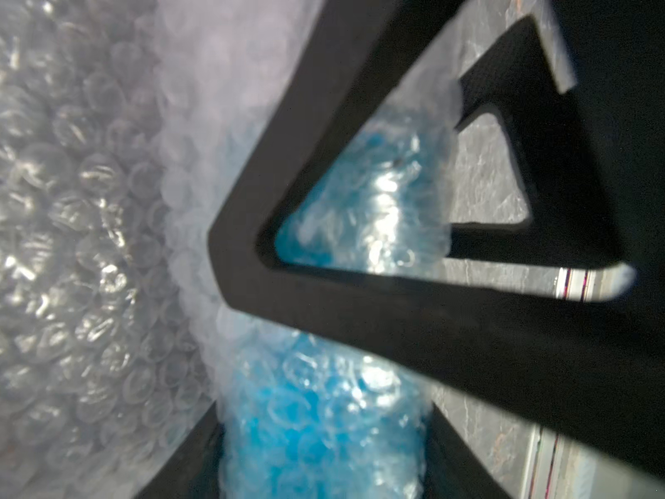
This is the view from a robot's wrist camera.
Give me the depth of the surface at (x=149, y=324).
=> About 3.5 inches.
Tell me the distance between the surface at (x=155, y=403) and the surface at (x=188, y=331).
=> About 1.0 inches.
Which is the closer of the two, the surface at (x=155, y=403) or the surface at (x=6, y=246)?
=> The surface at (x=6, y=246).
